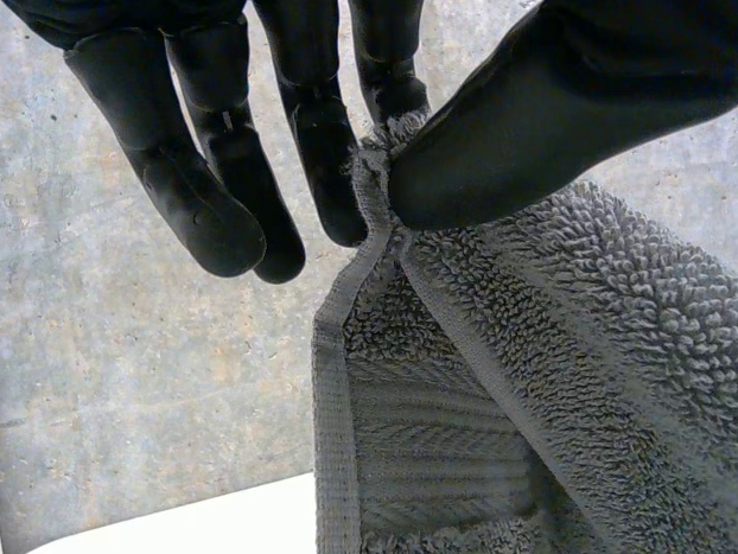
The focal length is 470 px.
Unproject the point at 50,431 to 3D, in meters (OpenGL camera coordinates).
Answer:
(-0.360, -0.174, -0.518)

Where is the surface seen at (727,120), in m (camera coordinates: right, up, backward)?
(0.554, 0.242, -0.718)

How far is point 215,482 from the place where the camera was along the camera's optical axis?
55.0 cm

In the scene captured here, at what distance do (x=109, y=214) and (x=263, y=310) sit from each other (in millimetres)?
210

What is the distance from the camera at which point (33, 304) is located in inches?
20.49

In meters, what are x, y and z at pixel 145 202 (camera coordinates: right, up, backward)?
(-0.263, 0.088, -0.546)

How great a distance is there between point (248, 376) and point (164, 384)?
0.318 ft

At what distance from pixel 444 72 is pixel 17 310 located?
1.966 feet

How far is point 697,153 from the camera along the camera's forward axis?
0.706m

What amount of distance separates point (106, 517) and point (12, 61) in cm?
53.1

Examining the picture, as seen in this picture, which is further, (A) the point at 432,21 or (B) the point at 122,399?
(A) the point at 432,21

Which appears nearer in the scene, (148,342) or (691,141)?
(148,342)

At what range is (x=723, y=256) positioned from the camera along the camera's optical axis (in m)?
0.711

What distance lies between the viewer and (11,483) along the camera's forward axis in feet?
1.668

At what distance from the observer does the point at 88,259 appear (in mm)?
533

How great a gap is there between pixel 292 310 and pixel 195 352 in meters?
0.125

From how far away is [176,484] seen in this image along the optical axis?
0.541 meters

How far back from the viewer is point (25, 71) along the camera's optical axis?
0.527 meters

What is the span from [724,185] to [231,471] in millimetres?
820

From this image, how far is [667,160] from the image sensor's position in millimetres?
695
